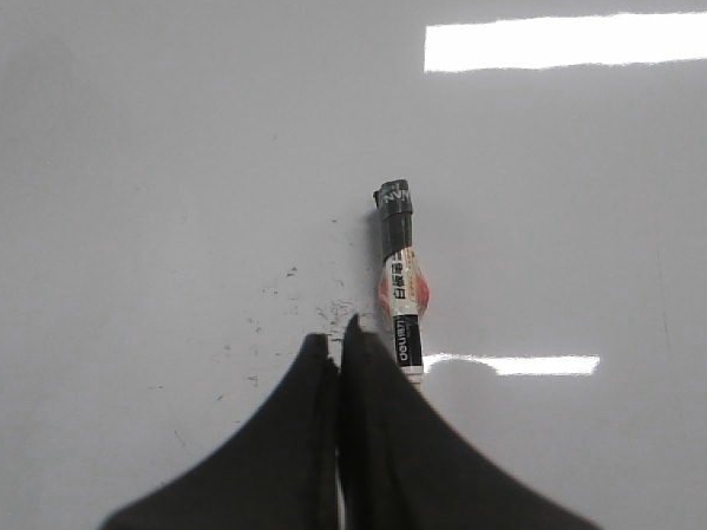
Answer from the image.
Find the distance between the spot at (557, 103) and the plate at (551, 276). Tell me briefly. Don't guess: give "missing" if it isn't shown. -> missing
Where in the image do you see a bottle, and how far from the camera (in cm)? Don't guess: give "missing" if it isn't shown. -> missing
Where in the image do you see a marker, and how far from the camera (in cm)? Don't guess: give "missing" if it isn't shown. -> (400, 281), 32.4 centimeters
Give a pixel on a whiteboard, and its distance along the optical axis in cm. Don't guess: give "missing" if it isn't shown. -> (145, 164), 37.1 centimeters
